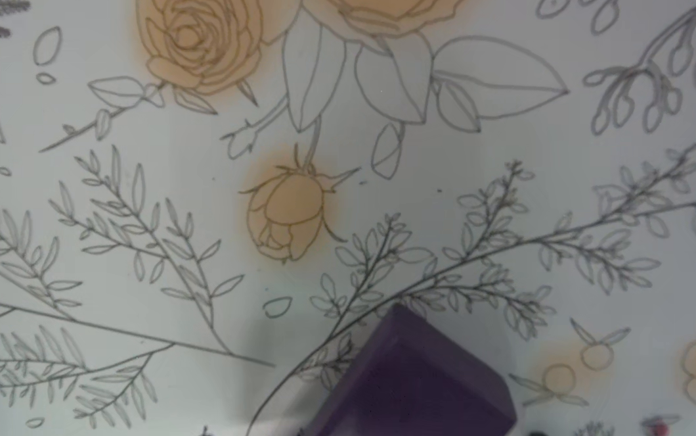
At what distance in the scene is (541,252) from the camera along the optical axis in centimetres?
9.1

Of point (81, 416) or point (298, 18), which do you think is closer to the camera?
point (298, 18)

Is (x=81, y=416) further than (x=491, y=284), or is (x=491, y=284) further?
(x=81, y=416)

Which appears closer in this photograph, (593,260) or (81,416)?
(593,260)

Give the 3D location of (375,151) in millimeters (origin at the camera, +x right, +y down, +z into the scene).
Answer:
(6, -13, 92)

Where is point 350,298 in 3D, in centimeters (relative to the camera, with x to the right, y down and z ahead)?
(0.1, 1.7, 9.9)

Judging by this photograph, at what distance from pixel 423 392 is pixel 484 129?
49mm

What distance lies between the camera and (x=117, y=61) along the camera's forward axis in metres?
0.096

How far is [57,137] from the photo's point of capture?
3.98 inches

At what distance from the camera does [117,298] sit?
0.107 m

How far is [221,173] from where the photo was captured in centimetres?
9.7

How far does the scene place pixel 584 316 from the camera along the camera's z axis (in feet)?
0.304

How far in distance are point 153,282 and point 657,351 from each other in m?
0.112

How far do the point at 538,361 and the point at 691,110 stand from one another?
0.184 ft

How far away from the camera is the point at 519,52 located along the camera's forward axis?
8.4 centimetres

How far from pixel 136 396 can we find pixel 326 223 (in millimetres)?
64

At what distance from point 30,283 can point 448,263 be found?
99 millimetres

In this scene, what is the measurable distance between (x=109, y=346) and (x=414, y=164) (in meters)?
0.084

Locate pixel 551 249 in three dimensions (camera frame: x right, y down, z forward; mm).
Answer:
(43, 6, 91)

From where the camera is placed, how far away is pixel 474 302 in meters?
0.095

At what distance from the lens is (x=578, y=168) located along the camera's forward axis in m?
0.087
